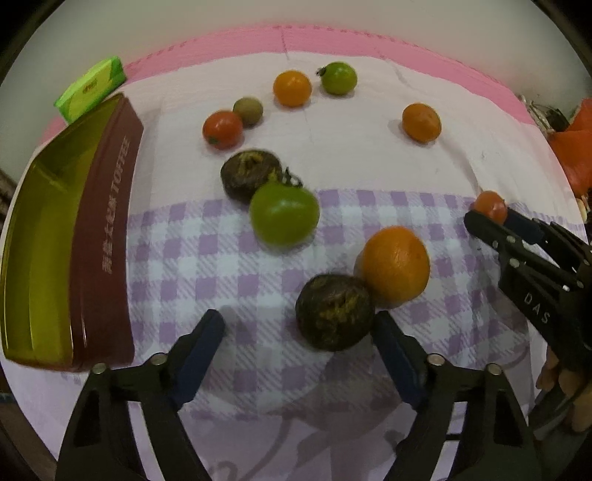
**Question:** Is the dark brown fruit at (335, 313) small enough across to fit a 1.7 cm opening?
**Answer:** Nope

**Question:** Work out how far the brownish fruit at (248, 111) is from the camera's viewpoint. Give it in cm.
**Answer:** About 15.1 cm

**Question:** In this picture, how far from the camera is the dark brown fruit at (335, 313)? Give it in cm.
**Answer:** About 10.3 cm

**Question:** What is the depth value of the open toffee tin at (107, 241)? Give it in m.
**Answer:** About 0.102 m

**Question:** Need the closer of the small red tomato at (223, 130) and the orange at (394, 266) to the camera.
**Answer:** The orange

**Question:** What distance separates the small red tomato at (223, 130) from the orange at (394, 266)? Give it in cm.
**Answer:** About 14.1 cm

